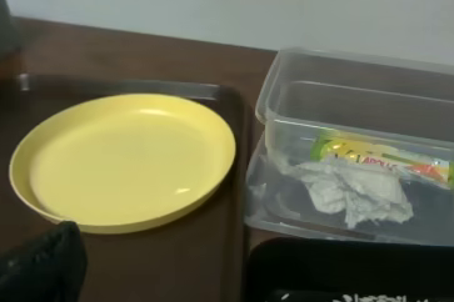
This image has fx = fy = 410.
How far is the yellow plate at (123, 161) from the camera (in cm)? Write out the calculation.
Actual size ≈ 18.8 cm
Edges: (10, 164), (230, 164)
Size in pixels = 230 - 10 = 220 px
Depth = focal length * actual size / size in pixels = 410 * 18.8 / 220 = 35.0 cm
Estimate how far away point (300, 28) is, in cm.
59.4
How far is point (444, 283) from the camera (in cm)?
26.8
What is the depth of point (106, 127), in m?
0.41
